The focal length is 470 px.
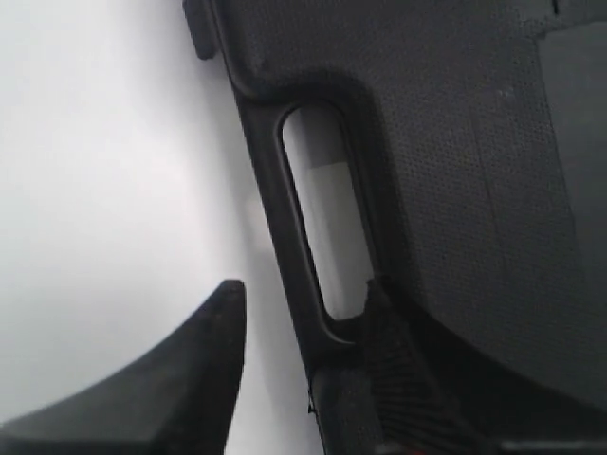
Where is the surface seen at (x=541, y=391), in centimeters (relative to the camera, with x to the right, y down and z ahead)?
(3.4, 2.7, 6.8)

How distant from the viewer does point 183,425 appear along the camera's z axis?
62mm

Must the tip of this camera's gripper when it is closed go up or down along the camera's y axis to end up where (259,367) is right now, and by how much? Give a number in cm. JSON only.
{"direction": "down", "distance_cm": 4.5}

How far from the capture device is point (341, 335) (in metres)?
0.183

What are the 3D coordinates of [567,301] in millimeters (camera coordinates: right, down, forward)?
(93, 33, 164)

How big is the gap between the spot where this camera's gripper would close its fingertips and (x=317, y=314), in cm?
6.1

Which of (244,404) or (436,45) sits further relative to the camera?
(244,404)

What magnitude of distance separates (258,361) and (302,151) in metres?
0.102

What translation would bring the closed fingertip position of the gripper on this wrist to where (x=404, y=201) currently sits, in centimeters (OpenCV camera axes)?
(3.4, -3.4, 4.1)

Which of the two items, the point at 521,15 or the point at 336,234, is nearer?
the point at 521,15

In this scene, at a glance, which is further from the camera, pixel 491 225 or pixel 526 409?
pixel 491 225

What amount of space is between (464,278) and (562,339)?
4.2 cm

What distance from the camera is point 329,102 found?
170 millimetres

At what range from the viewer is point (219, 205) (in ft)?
0.703

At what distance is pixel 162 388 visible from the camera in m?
0.068

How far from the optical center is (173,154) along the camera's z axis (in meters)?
0.211

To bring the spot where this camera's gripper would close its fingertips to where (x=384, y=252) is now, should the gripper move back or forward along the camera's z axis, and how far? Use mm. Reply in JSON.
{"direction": "forward", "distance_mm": 53}

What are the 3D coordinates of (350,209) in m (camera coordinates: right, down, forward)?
(0.023, 0.002, 0.216)

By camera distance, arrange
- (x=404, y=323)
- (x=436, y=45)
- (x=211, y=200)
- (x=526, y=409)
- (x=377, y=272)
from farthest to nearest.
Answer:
(x=211, y=200) → (x=377, y=272) → (x=436, y=45) → (x=404, y=323) → (x=526, y=409)

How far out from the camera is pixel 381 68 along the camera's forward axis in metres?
0.157

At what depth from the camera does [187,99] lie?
8.23 inches

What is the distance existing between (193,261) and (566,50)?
0.169 meters

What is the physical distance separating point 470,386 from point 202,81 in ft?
0.578

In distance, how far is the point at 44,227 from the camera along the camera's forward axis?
213 mm

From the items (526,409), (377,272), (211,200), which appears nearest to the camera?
(526,409)

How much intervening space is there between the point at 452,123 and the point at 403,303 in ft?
0.266

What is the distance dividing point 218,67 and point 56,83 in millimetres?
71
